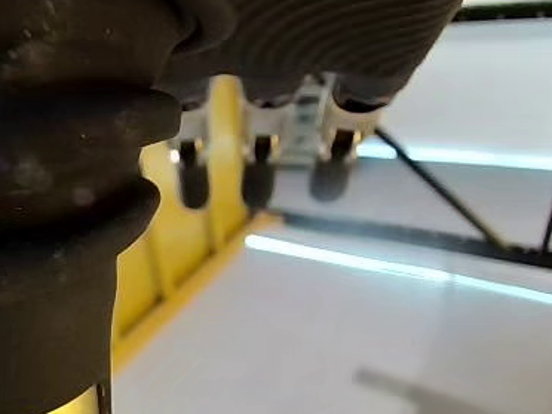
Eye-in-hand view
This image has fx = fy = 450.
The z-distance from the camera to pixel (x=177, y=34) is 70 mm.
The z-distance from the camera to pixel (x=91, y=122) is 55 mm.
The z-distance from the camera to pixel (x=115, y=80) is 59 mm.
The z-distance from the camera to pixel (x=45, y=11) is 47 mm.
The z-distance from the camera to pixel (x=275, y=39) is 94 mm.
